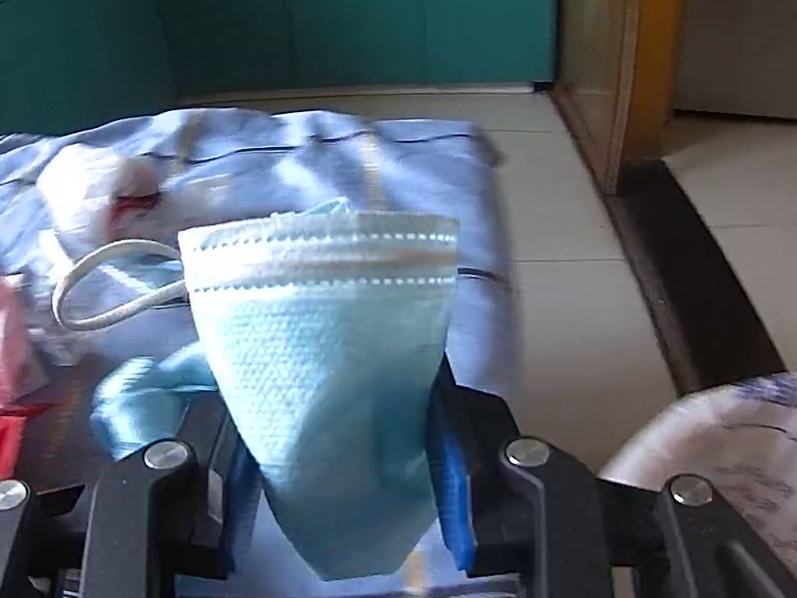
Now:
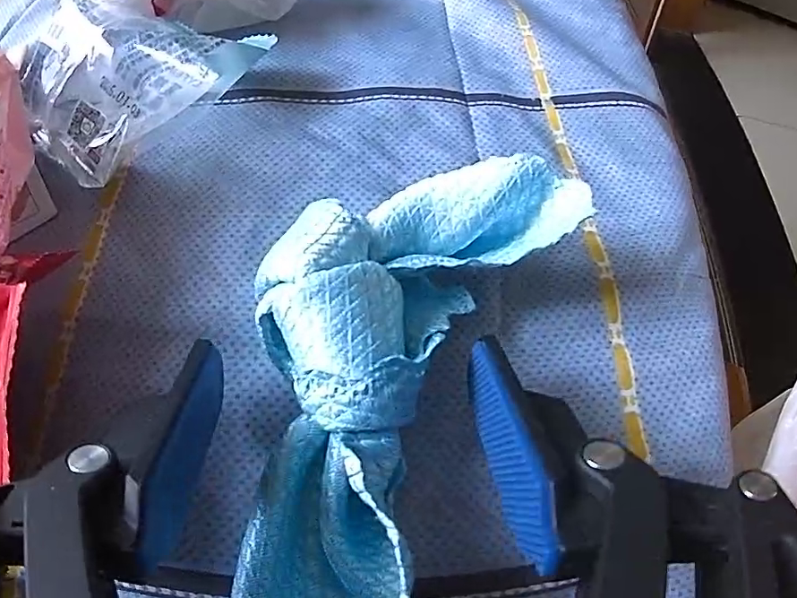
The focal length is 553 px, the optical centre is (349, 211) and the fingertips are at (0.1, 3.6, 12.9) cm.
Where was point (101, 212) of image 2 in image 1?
[74, 382]
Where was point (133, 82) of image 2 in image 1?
[95, 295]
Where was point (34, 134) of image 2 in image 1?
[29, 330]
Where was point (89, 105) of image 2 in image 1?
[65, 311]
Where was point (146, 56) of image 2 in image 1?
[103, 278]
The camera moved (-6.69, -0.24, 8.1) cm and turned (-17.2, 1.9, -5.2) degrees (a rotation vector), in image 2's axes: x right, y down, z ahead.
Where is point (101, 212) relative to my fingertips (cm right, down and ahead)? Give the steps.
Same point in image 1: (74, 382)
Lens distortion: too large to triangulate
Depth by eye ~ 16.9 cm
Right of the camera ~ -8.2 cm
Down from the camera ~ 0.0 cm
From the fingertips = (right, down, depth) - fingertips = (-8.2, 0.0, 16.9) - (0.1, 3.6, 12.9) = (-8.3, -3.6, 4.0) cm
Between the fingers? no
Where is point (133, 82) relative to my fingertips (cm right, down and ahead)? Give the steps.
Same point in image 1: (95, 295)
Lens distortion: too large to triangulate
Depth by eye ~ 16.5 cm
Right of the camera ~ -7.0 cm
Down from the camera ~ -4.2 cm
From the fingertips = (right, down, depth) - fingertips = (-7.0, -4.2, 16.5) - (0.1, 3.6, 12.9) = (-7.1, -7.8, 3.6) cm
Between the fingers? no
